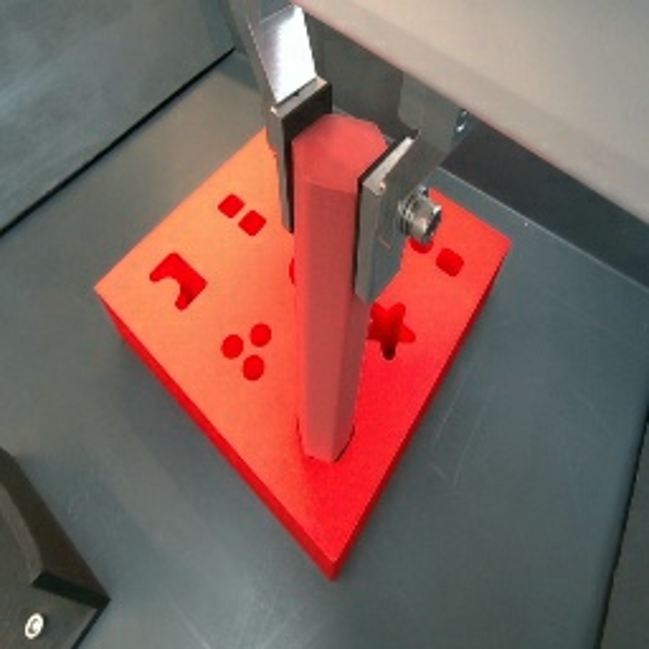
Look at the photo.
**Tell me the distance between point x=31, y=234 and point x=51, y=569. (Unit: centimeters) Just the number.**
28.3

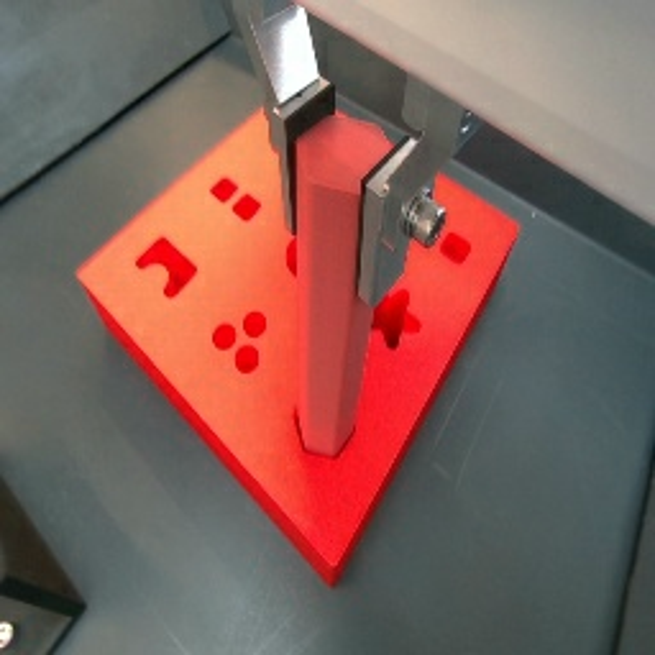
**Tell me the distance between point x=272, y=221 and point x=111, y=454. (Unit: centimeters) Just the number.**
16.6

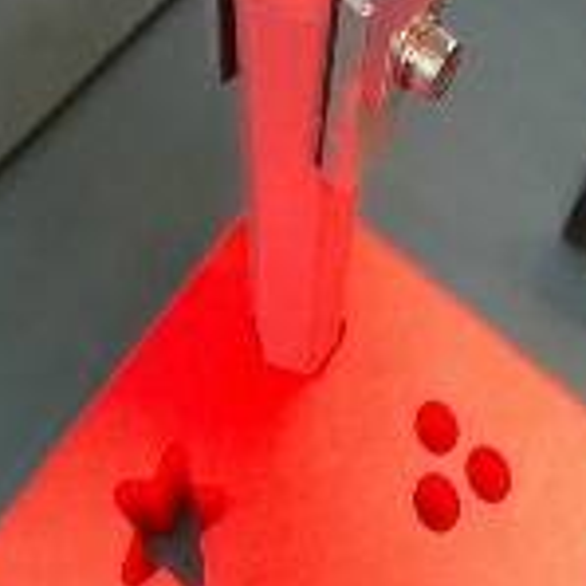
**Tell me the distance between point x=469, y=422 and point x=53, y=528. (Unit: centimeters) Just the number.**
14.4

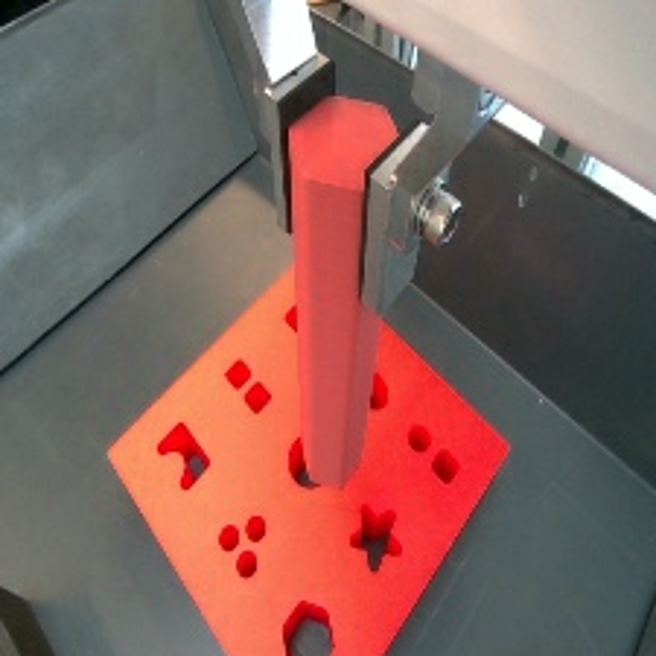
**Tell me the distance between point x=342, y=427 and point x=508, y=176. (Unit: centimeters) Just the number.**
23.7

